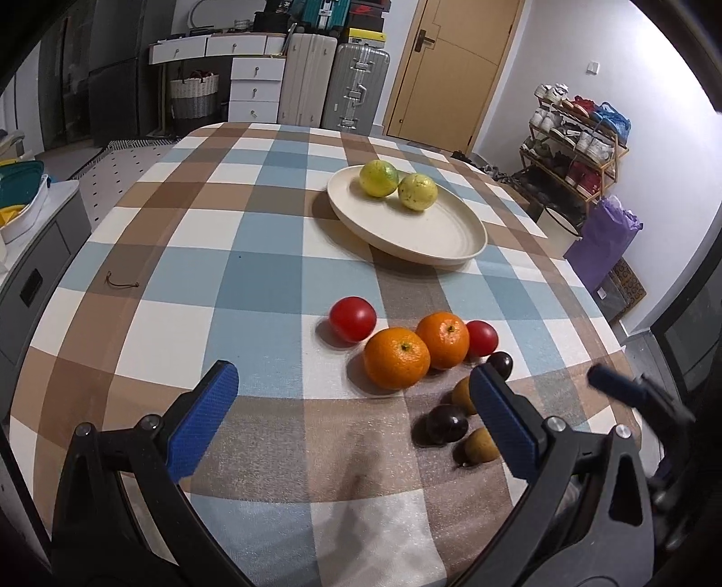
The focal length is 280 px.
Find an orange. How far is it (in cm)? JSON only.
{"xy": [397, 359], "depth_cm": 16.3}
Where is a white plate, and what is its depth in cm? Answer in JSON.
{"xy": [447, 233], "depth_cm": 33.5}
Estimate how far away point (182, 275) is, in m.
0.205
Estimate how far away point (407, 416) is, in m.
0.167
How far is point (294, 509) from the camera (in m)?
0.112
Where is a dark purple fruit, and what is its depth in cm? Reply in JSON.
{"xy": [447, 425], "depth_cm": 14.6}
